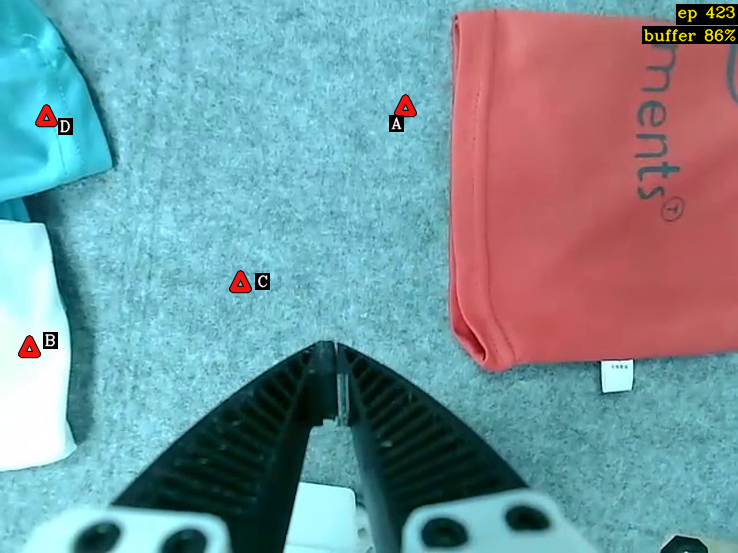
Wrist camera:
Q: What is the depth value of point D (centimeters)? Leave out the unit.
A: 20.0
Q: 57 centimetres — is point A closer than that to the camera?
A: Yep
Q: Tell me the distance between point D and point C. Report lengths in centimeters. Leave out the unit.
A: 9.9
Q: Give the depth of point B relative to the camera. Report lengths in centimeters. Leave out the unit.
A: 21.8
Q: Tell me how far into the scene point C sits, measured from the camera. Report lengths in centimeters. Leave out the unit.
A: 24.0
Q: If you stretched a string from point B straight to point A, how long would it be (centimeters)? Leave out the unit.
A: 18.8
